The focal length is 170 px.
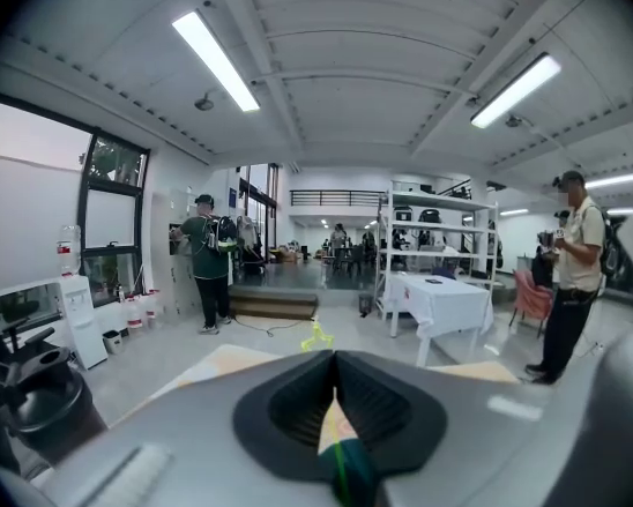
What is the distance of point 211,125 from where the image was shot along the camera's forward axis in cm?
212.2

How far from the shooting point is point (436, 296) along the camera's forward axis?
1.044m

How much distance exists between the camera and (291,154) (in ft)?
9.439

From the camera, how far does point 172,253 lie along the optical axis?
2065 mm

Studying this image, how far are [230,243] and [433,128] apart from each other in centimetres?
298.6

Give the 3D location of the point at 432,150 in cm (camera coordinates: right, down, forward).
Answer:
(207.7, -192.9, 256.8)

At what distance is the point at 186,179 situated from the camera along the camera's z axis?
2.569 meters

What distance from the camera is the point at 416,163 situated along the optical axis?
2.653 meters

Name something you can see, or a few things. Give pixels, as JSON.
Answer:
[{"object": "cup", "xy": [351, 477]}]

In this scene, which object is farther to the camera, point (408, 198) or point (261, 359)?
point (408, 198)

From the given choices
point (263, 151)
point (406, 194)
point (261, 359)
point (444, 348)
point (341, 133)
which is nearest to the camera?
point (261, 359)

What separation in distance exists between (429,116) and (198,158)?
12.317 ft

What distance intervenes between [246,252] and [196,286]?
1.468 m

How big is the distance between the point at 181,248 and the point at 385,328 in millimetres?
3036

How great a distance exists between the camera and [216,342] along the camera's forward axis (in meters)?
1.693

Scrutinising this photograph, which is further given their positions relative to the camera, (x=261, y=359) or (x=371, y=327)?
(x=371, y=327)

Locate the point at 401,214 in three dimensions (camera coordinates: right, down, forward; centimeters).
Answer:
(124.6, -59.7, 238.7)

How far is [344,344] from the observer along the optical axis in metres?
1.719
